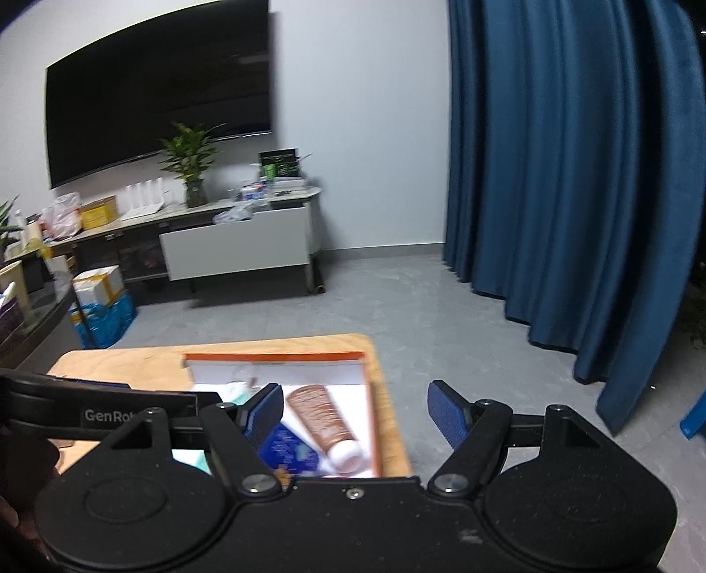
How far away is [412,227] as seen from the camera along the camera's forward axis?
1.794 metres

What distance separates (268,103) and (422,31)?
899mm

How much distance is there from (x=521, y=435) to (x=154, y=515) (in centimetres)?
9.4

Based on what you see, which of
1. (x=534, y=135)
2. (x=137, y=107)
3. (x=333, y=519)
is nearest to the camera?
(x=333, y=519)

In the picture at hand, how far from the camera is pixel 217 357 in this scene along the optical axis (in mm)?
370

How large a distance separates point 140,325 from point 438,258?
1.609m

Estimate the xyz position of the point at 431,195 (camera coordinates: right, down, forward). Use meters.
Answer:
(0.418, -0.629, 1.698)

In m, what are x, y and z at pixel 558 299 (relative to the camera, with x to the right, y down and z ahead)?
(0.689, -0.034, 0.964)

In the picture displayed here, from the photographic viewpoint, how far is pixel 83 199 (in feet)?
4.406

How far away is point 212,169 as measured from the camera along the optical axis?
1481 millimetres

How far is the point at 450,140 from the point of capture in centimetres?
144.8

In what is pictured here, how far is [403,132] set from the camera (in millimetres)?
1510

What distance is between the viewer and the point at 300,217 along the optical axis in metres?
1.234

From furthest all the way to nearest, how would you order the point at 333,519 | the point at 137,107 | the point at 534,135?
the point at 137,107 → the point at 534,135 → the point at 333,519

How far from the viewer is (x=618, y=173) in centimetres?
64.3

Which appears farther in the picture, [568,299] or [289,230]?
[289,230]

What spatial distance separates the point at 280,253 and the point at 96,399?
4.076ft

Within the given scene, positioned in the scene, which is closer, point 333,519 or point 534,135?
point 333,519

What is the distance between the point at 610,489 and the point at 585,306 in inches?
44.32

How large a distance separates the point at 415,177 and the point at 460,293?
675mm

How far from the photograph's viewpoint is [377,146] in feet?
5.060

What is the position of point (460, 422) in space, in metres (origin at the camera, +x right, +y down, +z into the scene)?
(0.034, 0.037, 0.099)

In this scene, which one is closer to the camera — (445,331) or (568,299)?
(568,299)
